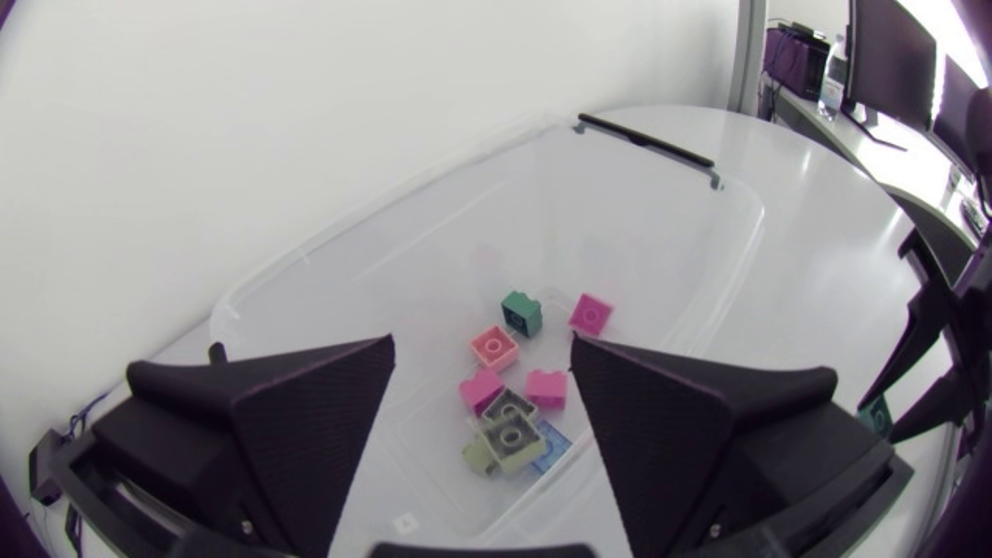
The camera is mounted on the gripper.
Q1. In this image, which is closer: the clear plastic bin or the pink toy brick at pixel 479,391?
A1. the pink toy brick

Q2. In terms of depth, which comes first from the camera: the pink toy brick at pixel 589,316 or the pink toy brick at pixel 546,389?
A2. the pink toy brick at pixel 546,389

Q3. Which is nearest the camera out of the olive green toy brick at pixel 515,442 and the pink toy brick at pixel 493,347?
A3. the olive green toy brick

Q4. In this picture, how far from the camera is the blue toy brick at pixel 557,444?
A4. 24.0 cm

